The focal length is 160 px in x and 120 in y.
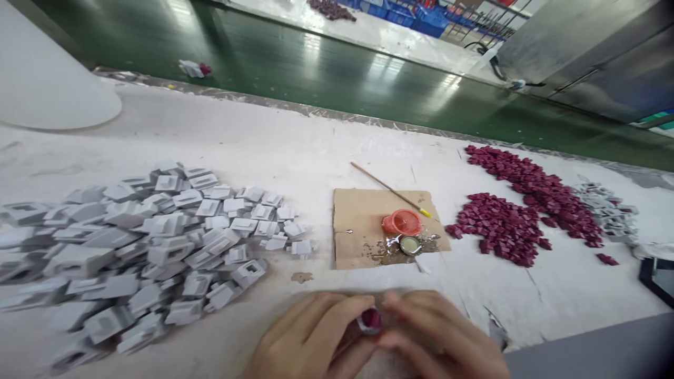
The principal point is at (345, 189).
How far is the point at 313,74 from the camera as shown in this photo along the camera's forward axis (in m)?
2.961

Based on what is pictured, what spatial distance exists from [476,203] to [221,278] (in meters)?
0.349

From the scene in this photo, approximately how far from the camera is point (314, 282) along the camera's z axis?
16.4cm

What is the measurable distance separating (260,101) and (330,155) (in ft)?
0.531

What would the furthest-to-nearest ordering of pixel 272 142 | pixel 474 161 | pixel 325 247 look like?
pixel 474 161 > pixel 272 142 > pixel 325 247

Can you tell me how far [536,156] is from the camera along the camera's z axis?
1.313 ft

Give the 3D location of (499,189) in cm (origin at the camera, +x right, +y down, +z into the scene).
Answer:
(29.4, -0.1, 31.3)

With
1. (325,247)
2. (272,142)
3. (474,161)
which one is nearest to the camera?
(325,247)

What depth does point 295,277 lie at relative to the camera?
0.529ft

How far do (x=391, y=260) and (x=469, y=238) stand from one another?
13.9 cm

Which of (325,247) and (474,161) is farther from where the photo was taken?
(474,161)

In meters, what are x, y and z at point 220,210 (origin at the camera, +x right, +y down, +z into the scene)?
(-0.126, 0.028, 0.163)

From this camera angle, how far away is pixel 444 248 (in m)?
0.211

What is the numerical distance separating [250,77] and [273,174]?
0.272 metres

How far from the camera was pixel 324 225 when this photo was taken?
194 mm

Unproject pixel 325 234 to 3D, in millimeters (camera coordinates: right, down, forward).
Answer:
(-24, 69, 189)

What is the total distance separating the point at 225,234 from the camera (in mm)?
140

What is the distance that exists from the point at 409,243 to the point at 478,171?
256mm

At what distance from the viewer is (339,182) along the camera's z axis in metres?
0.228

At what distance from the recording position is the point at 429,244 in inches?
8.20

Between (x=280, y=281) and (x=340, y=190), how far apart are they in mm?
142

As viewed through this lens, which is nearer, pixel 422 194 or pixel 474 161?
pixel 422 194

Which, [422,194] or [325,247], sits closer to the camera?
[325,247]
